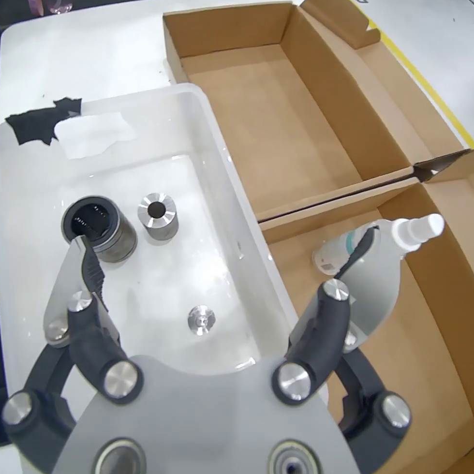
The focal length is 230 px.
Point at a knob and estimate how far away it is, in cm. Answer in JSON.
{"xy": [201, 319], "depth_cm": 20.6}
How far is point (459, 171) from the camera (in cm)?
27.2
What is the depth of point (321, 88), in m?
0.34
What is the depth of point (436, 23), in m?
1.80
